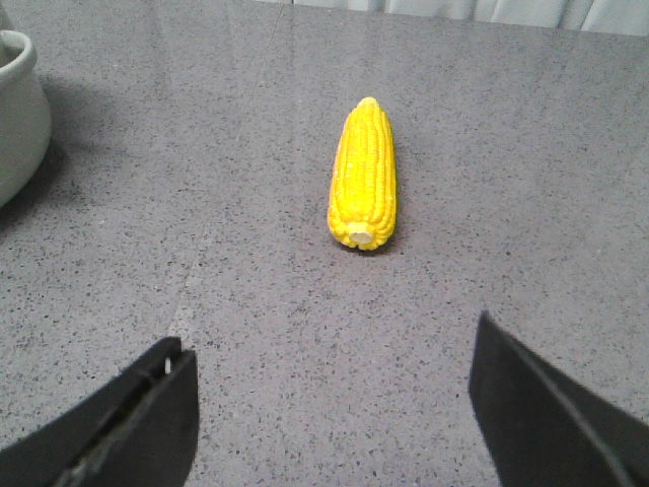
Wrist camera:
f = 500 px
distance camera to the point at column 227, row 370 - 12 inches
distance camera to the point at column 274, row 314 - 13 inches
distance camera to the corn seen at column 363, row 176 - 15 inches
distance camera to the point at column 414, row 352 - 13 inches
